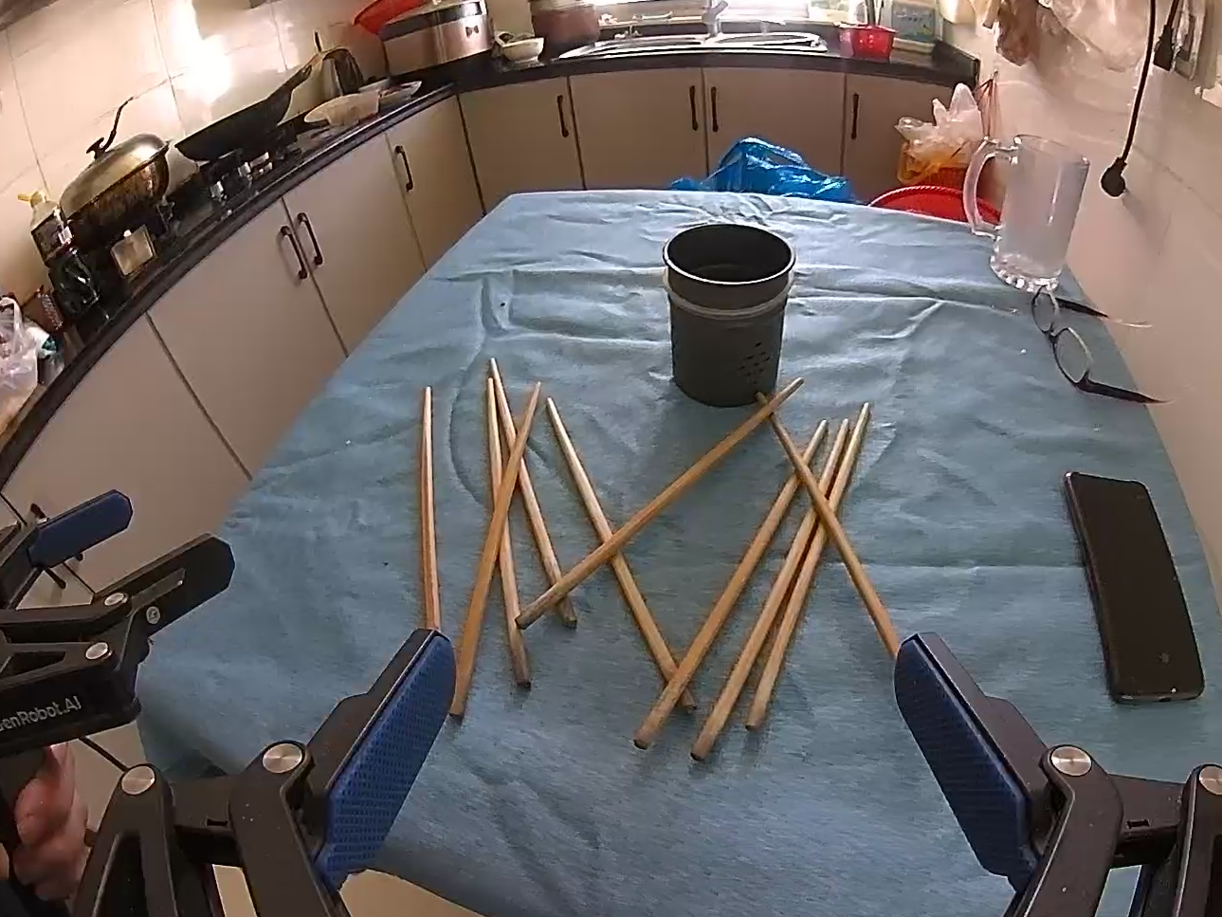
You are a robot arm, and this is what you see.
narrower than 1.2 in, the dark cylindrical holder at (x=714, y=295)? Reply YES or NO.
NO

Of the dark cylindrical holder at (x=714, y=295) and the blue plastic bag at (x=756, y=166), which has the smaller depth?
dark cylindrical holder

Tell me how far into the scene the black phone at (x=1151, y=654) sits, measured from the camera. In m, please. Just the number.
0.233

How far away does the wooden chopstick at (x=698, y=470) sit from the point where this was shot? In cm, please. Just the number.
34.0

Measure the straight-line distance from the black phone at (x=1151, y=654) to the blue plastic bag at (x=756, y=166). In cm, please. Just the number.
94.7

